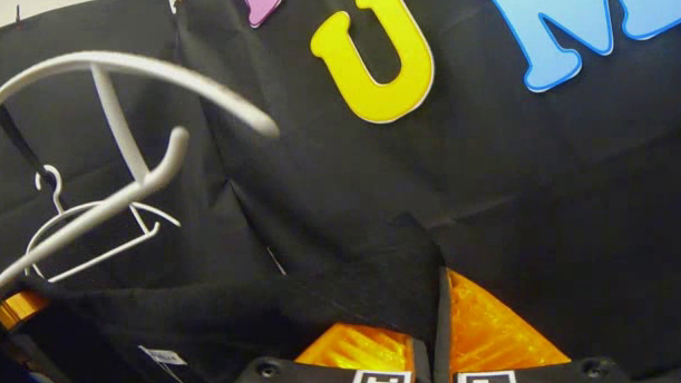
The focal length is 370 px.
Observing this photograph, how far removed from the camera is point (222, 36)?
37.28 inches

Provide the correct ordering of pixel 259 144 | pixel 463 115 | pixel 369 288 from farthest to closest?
1. pixel 259 144
2. pixel 463 115
3. pixel 369 288

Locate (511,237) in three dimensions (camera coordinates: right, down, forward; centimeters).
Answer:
(29.9, 10.6, 59.4)

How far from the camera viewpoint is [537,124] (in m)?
0.493

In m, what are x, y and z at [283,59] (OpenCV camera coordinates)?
(-0.150, -0.347, 0.804)

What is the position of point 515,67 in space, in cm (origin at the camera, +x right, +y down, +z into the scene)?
(27.2, -21.8, 48.1)

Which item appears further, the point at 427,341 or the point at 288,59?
the point at 288,59

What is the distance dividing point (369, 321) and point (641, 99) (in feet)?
1.762

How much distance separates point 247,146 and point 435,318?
939mm

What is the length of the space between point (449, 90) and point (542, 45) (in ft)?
0.605

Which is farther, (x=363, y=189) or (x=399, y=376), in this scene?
(x=363, y=189)

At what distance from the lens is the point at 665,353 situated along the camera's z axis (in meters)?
0.496

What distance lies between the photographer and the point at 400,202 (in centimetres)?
71.5

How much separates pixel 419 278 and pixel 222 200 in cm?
100.7

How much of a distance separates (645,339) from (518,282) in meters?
0.358

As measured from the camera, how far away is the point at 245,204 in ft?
3.480

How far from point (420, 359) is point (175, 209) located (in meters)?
1.023

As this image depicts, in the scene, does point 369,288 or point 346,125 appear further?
point 346,125

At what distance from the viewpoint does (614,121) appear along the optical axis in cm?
41.2

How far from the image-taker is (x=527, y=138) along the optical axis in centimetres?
51.3

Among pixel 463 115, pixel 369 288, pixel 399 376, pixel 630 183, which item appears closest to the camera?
pixel 399 376

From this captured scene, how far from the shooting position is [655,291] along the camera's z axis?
45.8 cm

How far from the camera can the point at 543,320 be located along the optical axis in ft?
2.042
